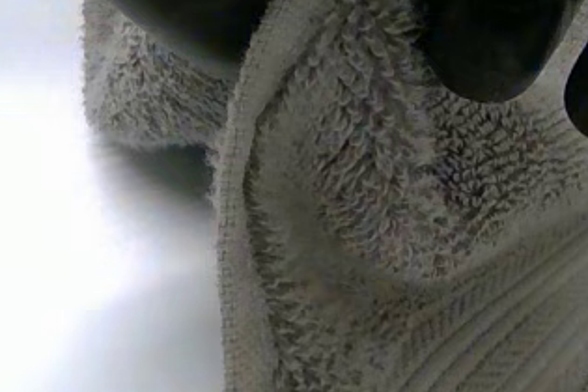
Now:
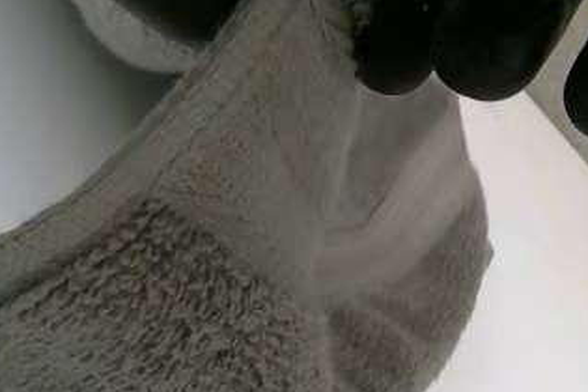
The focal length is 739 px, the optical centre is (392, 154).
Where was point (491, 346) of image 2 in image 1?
out of view
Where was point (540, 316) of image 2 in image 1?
out of view
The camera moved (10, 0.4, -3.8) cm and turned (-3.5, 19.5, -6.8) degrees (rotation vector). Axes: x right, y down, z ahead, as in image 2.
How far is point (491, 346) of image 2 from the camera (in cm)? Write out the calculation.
In image 1: out of view, so can't triangulate
Depth ≈ 41.0 cm
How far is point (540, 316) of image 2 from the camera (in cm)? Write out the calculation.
In image 1: out of view, so can't triangulate
Depth ≈ 46.4 cm
